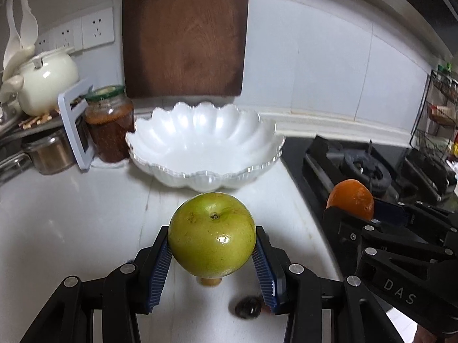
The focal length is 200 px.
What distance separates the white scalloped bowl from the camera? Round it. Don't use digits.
Forty-one centimetres

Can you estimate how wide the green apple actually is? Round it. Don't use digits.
Four centimetres

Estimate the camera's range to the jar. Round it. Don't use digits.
Thirty-one centimetres

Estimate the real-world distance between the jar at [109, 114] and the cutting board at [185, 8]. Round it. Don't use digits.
Twenty-seven centimetres

